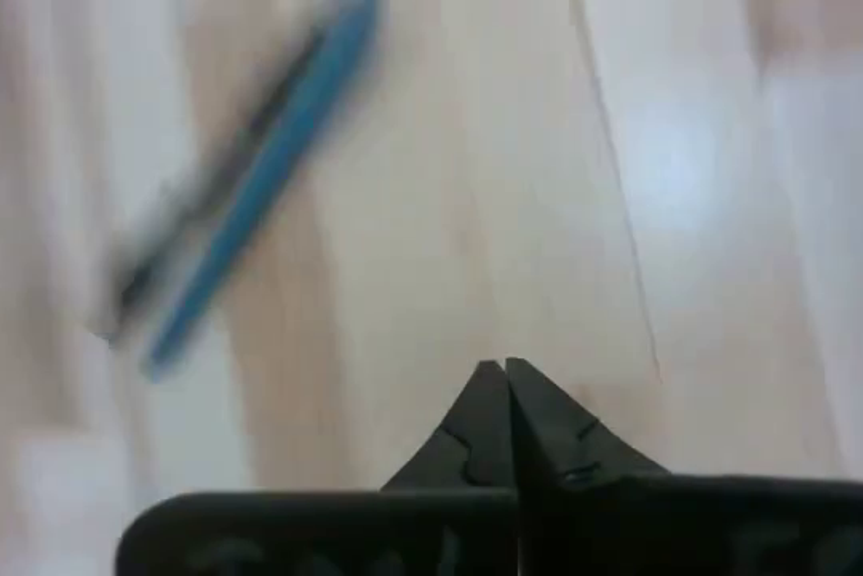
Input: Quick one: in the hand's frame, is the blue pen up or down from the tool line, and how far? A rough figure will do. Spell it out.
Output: up fifty-nine millimetres
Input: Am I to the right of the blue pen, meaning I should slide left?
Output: yes
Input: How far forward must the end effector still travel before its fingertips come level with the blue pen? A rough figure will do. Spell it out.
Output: eighty-five millimetres
